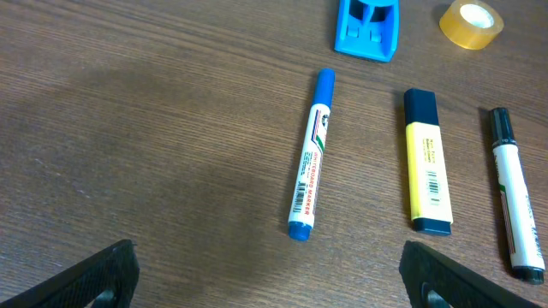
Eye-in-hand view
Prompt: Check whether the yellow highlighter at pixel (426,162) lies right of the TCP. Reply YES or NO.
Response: YES

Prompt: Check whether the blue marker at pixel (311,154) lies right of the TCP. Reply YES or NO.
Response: YES

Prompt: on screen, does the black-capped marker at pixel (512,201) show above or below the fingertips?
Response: above

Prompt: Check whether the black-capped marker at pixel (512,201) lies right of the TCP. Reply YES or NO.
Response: YES

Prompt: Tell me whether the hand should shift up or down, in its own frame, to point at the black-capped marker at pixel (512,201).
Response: down

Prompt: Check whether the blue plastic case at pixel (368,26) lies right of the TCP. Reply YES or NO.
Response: YES

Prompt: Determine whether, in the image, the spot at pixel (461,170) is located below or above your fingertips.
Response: above

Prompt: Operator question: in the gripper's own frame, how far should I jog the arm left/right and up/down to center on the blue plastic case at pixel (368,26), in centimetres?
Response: 9.3 centimetres to the right, then 7.2 centimetres up

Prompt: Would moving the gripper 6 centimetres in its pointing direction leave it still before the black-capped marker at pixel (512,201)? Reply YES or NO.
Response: YES

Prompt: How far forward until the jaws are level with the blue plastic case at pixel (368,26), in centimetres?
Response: around 22.5 centimetres

